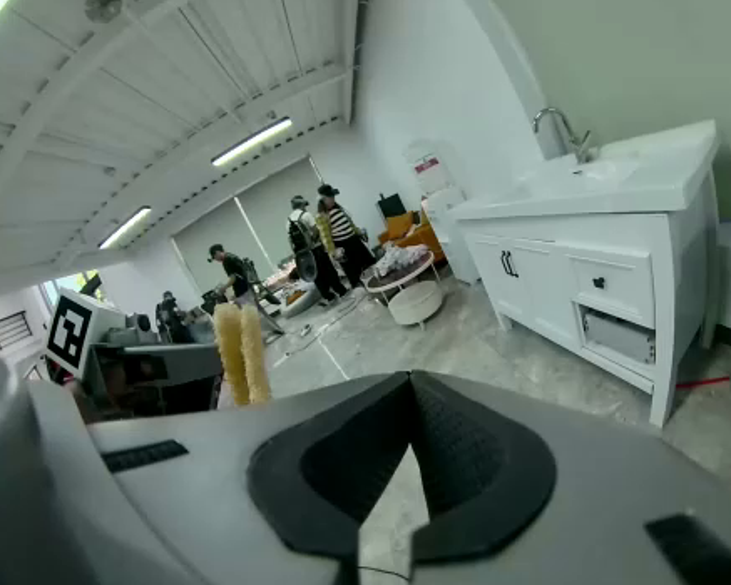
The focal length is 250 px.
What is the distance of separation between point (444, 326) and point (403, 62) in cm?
219.6

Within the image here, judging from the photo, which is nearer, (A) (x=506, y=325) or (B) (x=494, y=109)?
(B) (x=494, y=109)

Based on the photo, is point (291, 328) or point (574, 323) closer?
point (574, 323)

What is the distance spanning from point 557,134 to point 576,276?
34.26 inches

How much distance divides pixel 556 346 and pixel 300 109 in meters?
4.420

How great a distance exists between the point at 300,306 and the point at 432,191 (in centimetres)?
286.0

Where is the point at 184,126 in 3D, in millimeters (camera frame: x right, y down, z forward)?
(-2275, -1864, 2400)

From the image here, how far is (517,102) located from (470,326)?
54.84 inches

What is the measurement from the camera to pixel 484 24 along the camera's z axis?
725 millimetres

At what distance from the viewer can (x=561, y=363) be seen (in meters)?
0.964

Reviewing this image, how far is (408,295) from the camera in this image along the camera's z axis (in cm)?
216.2

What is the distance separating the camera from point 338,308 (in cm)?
347.3

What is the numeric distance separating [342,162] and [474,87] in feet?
12.528

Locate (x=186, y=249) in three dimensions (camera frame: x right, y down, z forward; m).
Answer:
(-3.838, -0.772, 4.955)

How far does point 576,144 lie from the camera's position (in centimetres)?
67.2

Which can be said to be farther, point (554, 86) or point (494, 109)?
point (494, 109)

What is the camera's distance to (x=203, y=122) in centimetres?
253.0

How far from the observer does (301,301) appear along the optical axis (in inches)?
160.43

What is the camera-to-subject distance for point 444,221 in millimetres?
2009

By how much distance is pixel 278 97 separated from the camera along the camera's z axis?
2.615 meters

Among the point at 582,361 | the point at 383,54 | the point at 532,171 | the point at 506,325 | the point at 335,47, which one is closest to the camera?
the point at 582,361

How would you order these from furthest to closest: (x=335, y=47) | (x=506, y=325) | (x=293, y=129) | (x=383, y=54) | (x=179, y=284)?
(x=179, y=284)
(x=293, y=129)
(x=335, y=47)
(x=383, y=54)
(x=506, y=325)

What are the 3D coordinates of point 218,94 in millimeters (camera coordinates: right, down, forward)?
(-1751, -2093, 2173)
